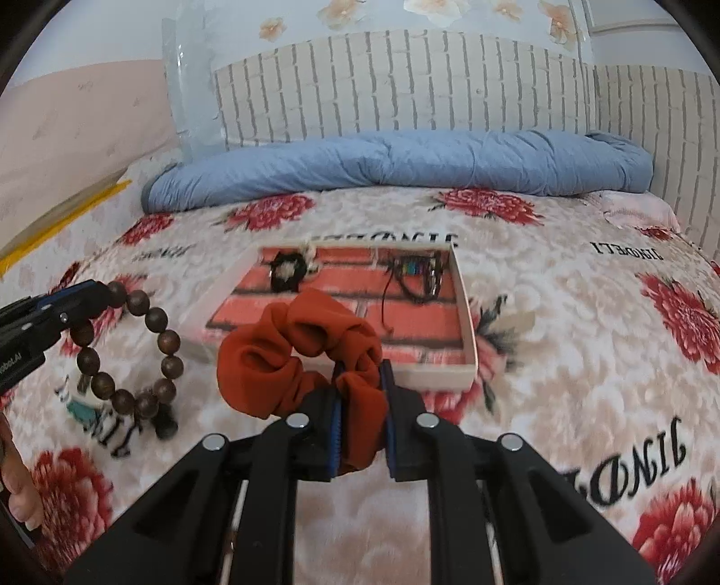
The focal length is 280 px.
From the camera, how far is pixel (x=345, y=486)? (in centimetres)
17.5 cm

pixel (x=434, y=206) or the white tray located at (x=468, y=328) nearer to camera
the white tray located at (x=468, y=328)

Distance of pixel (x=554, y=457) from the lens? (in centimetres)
16.1 cm

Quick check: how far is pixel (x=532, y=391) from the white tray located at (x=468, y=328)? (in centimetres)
9.4 cm

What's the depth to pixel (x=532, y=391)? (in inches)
8.7 in

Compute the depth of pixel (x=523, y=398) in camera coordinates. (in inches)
8.6 in

